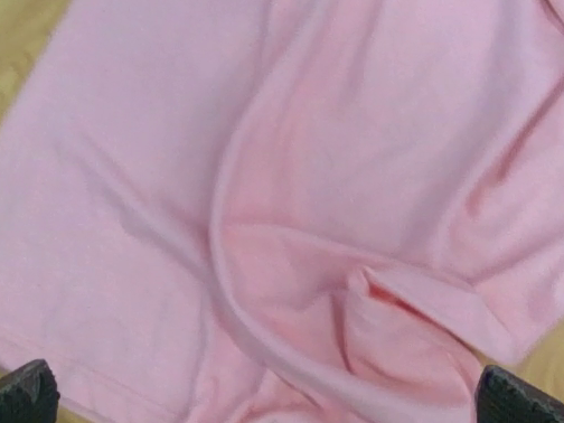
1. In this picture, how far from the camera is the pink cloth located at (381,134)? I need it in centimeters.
43.0 centimeters or so.
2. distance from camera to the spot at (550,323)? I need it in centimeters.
It's about 41.0 centimeters away.
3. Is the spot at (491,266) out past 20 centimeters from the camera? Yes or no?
yes
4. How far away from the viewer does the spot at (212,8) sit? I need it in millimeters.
Around 447 millimeters.
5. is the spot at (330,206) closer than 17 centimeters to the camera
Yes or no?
no
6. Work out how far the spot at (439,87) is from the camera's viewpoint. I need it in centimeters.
42.9 centimeters from the camera.
